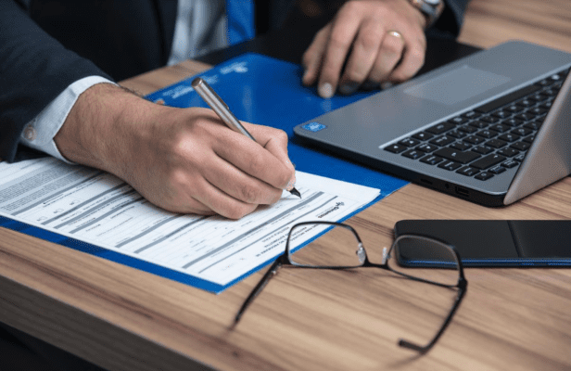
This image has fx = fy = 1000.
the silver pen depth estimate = 76 cm
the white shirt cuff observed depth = 86 cm
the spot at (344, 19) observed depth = 102 cm
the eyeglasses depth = 72 cm
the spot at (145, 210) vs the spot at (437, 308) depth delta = 12 cm
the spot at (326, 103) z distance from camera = 99 cm
